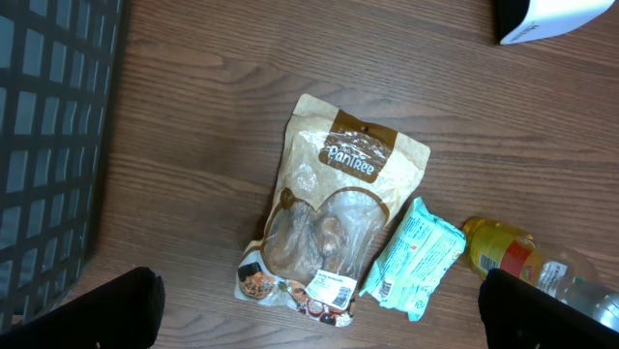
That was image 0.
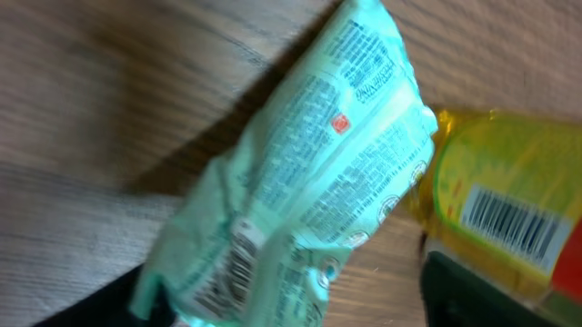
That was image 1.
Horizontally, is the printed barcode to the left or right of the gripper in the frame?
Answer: right
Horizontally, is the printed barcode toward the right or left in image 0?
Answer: right
